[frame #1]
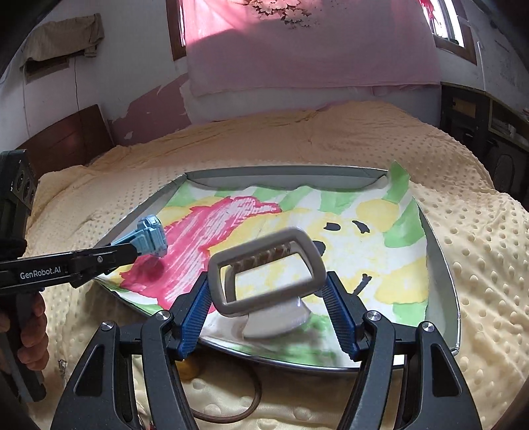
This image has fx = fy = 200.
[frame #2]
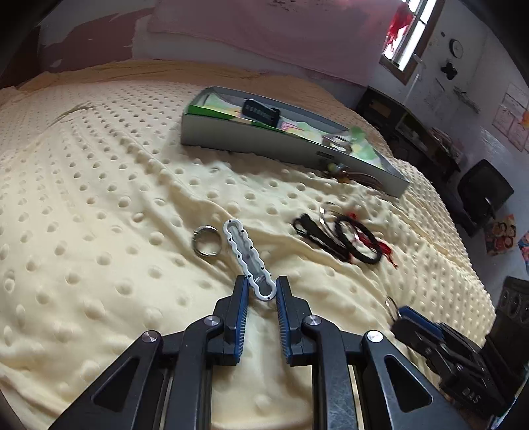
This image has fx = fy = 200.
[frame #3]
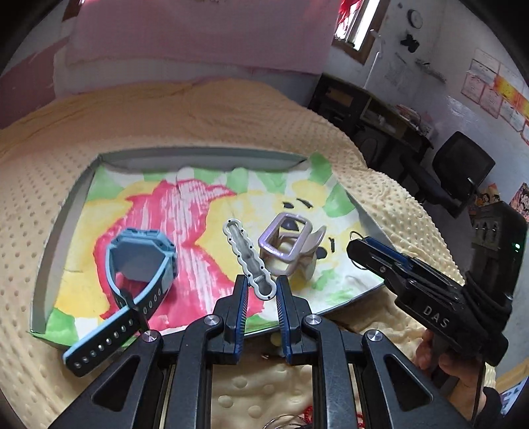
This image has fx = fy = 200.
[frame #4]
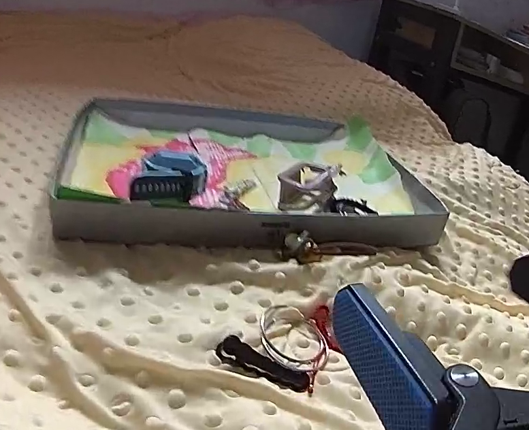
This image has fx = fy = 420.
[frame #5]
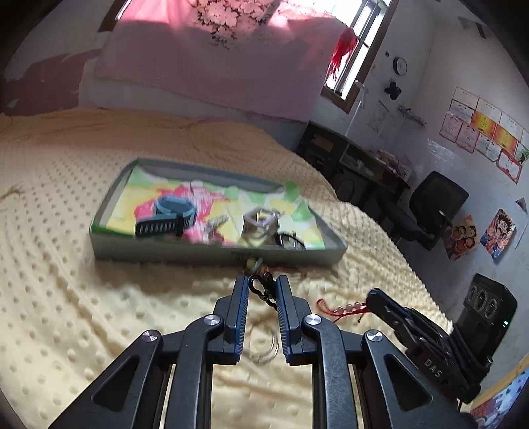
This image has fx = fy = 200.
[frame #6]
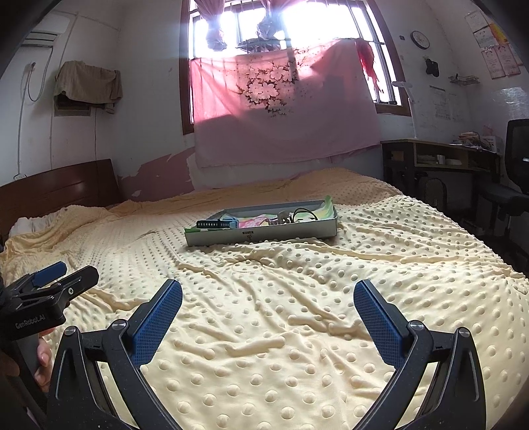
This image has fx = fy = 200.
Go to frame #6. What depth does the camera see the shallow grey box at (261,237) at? 16.2 inches
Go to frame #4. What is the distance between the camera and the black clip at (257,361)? 9.0 inches
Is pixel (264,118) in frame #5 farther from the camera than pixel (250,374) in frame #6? yep
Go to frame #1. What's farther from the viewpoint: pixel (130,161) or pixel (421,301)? pixel (130,161)
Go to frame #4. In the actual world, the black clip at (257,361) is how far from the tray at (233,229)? 4.3 inches
